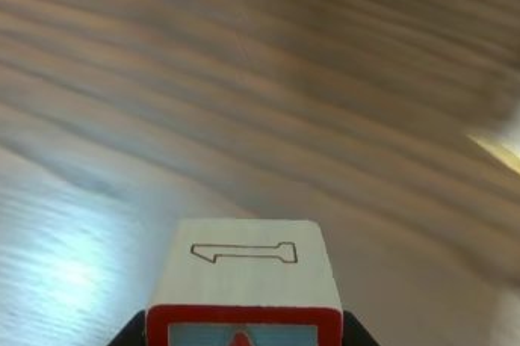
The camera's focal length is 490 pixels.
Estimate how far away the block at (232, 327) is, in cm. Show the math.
Real size ≈ 3.0 cm
Endpoints: (147, 327), (340, 327)
Size in pixels = 340 - 147 = 193 px
Distance = focal length * real size / size in pixels = 490 * 3.0 / 193 = 7.6 cm
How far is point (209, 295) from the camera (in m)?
0.076
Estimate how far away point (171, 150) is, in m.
0.195
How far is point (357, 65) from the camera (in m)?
0.190
